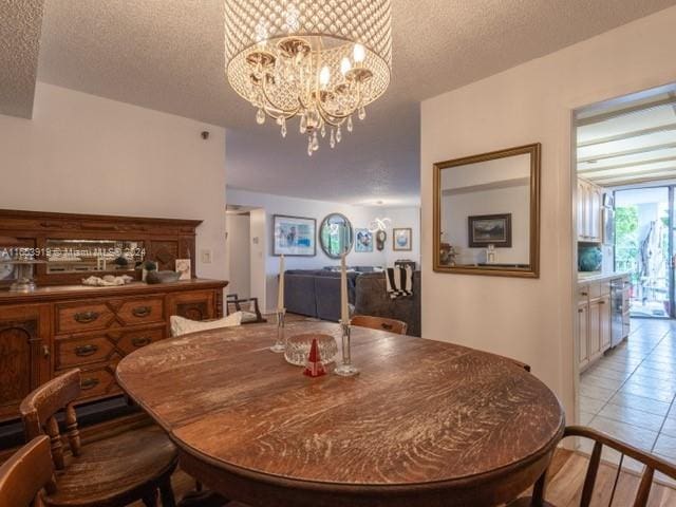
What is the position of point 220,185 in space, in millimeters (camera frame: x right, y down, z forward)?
(-1142, -661, 3508)

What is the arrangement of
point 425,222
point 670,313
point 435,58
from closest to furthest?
point 435,58
point 425,222
point 670,313

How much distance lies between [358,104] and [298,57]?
360mm

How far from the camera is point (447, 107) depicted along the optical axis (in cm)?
279

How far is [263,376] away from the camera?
1.22 metres

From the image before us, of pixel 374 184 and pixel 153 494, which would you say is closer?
pixel 153 494

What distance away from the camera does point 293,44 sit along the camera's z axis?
4.70ft

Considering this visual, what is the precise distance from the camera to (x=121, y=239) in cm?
288

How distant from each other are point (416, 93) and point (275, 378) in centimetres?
241

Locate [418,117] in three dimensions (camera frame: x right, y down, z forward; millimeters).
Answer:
(732, -1230, 3277)

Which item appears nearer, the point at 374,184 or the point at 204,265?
the point at 204,265

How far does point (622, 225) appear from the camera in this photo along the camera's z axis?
646cm

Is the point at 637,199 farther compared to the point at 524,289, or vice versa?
the point at 637,199

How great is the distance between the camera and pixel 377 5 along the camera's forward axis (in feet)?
4.65

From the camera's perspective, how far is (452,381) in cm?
118

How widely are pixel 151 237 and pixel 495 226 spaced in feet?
8.87

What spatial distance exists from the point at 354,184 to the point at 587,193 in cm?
346

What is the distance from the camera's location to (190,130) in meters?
3.29

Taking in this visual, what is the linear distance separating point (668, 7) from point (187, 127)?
132 inches

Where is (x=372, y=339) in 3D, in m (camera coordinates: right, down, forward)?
(0.16, 0.41, 1.73)

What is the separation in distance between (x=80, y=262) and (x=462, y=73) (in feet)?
10.1

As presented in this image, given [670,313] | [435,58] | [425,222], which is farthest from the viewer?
[670,313]

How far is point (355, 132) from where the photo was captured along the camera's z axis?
370 centimetres
